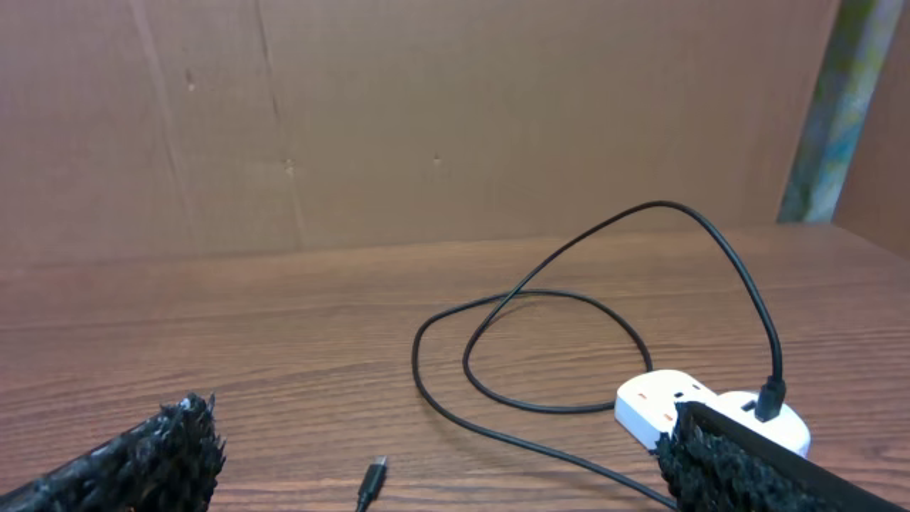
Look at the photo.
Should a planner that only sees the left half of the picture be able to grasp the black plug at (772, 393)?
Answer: no
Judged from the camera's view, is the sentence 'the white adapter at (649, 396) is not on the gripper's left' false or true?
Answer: true
